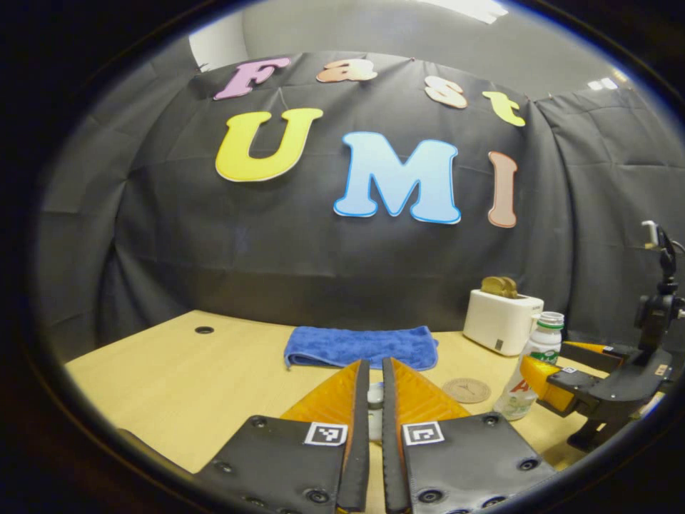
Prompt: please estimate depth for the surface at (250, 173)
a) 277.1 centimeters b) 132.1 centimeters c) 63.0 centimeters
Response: c

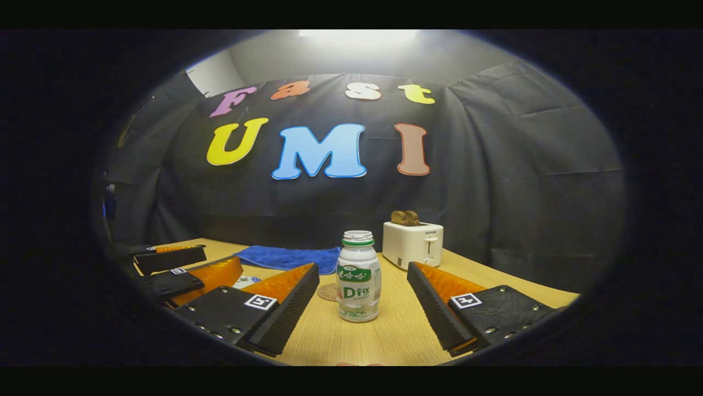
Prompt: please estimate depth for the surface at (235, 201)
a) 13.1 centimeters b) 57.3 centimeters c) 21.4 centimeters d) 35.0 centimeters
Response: b

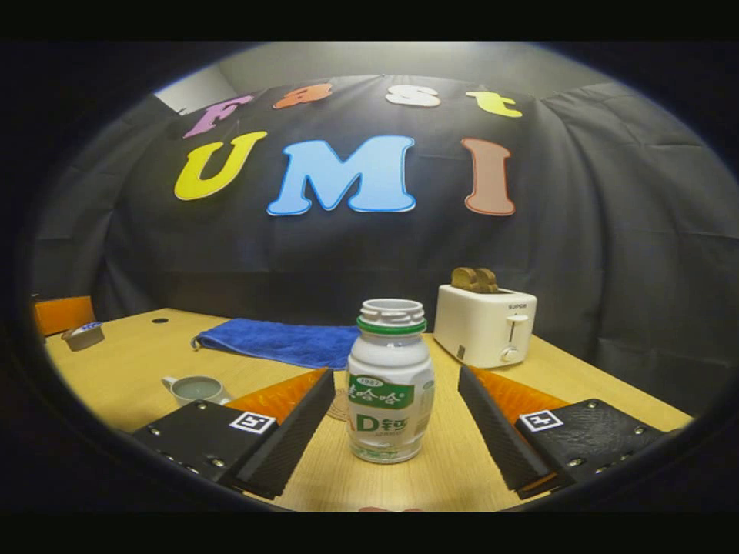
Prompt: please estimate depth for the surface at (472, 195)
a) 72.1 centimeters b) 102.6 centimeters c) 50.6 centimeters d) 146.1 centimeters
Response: c

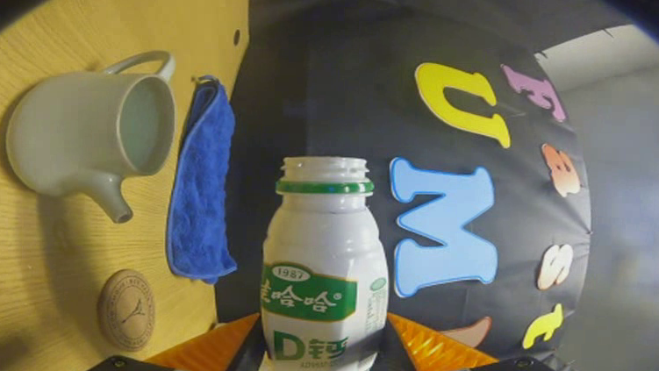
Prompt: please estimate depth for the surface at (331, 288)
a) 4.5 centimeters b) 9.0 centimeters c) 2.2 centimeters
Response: b

